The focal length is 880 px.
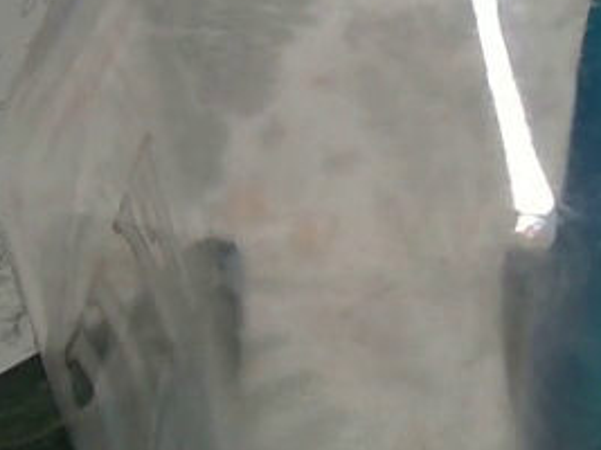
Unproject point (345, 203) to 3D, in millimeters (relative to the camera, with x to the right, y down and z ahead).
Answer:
(3, -1, 58)

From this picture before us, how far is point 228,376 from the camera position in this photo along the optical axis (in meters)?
0.059

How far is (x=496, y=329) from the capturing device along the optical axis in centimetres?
5.9

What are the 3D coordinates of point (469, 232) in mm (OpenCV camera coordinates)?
(11, 0, 58)

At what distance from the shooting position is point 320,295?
0.190 feet

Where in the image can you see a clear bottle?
(372, 280)

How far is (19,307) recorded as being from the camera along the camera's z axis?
362 mm

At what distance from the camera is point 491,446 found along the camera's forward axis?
0.060 m

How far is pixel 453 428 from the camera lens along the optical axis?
5.9cm

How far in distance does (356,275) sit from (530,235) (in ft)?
0.040

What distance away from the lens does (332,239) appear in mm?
58

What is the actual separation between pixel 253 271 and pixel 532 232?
0.062ft

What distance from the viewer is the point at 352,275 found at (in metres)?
0.058
